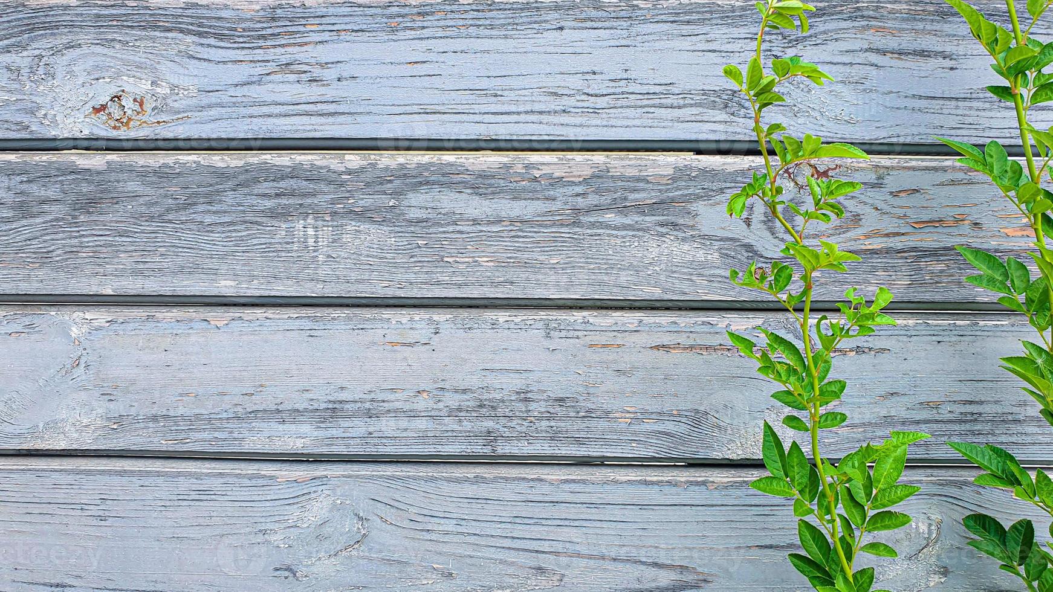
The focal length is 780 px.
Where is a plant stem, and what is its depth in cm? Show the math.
Location: (815, 425)
Opposite edges: (804, 275), (851, 583)
Apparent size = sqrt((851 - 804)^2 + (583 - 275)^2) = 312 px
Actual size: about 25.0 cm
Distance from the camera = focal length * actual size / apparent size = 780 * 25.0 / 312 = 62.5 cm
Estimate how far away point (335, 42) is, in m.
0.72
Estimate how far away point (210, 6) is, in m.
0.72
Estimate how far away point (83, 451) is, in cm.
73.6
